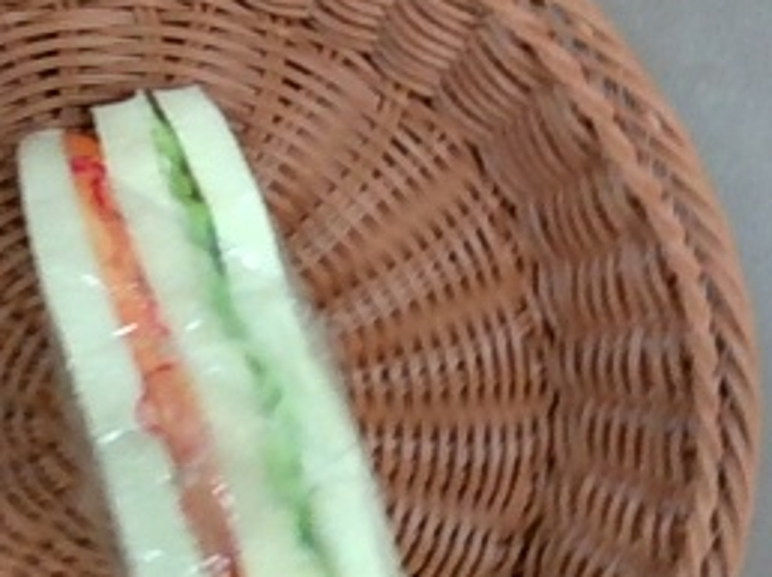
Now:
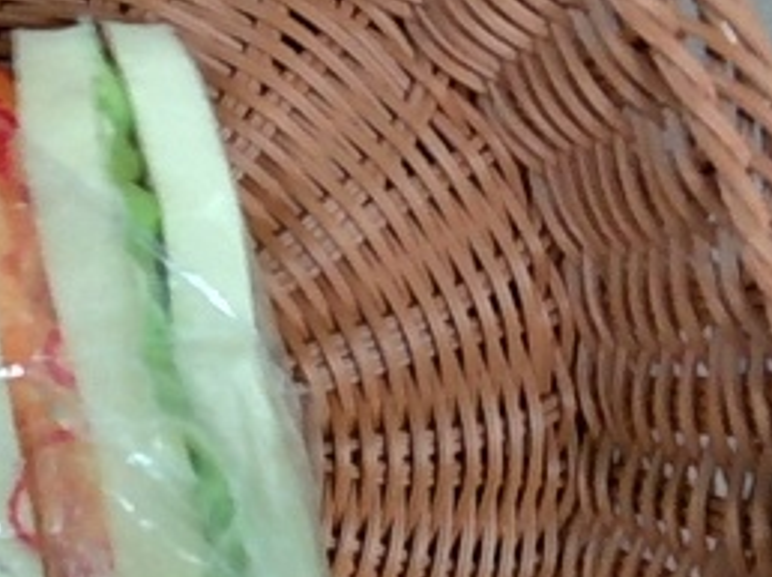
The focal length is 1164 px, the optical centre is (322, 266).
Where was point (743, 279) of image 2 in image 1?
[629, 195]
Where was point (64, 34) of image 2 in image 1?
[127, 104]
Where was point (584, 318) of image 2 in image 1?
[537, 249]
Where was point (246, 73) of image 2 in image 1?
[262, 109]
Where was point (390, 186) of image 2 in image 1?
[378, 173]
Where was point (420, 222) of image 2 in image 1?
[404, 197]
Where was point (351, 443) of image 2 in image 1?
[379, 366]
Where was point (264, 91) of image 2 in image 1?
[277, 120]
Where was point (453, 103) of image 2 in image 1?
[414, 107]
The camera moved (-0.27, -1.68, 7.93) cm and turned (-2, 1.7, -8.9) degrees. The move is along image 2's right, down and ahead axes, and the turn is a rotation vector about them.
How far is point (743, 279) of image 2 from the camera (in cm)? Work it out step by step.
Same point in image 1: (629, 195)
Lens distortion: small
With the camera's turn undone = (629, 195) rotated by (2, -1.7, 8.9) degrees = (603, 200)
Parallax in x = 603 - 743 = -140 px
Pixels from centre = 603 - 322 = 281 px
Depth = (focal length * move right - pixels from centre * move ahead) / parallax = (1164 * (-0.27) - 281 * 7.93) / (-140) = (-314.28 - 2228.33) / (-140) = -2542.61 / (-140) = 18.2 cm
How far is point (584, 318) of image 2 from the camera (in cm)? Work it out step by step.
Same point in image 1: (537, 249)
Lens distortion: small
With the camera's turn undone = (537, 249) rotated by (2, -1.7, 8.9) degrees = (505, 239)
Parallax in x = 505 - 584 = -79 px
Pixels from centre = 505 - 322 = 183 px
Depth = (focal length * move right - pixels from centre * move ahead) / parallax = (1164 * (-0.27) - 183 * 7.93) / (-79) = (-314.28 - 1451.19) / (-79) = -1765.47 / (-79) = 22.3 cm
